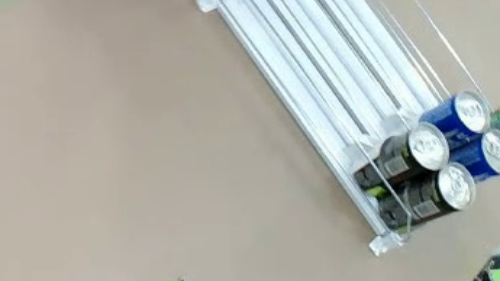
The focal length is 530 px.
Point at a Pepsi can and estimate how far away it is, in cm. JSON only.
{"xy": [487, 157], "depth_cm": 55.1}
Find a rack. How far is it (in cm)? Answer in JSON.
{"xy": [335, 55], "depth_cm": 67.6}
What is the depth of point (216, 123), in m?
0.58
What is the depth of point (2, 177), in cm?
45.2
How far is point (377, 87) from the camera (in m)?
0.69
